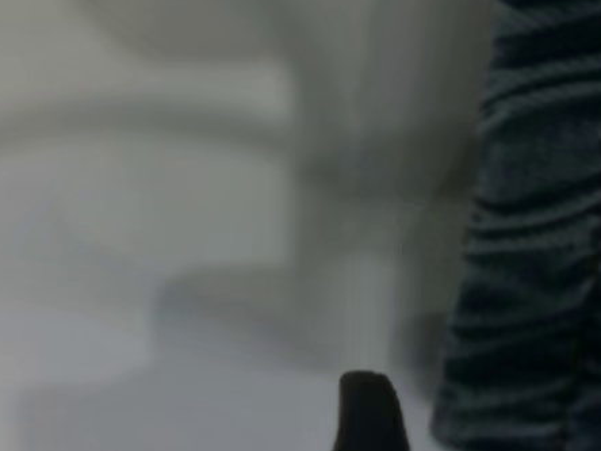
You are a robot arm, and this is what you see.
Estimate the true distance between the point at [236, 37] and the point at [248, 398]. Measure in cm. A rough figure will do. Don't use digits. six centimetres
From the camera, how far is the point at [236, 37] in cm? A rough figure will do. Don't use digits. twelve centimetres
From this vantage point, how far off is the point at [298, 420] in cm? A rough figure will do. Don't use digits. thirteen centimetres
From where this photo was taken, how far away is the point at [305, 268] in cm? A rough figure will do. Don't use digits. thirteen centimetres
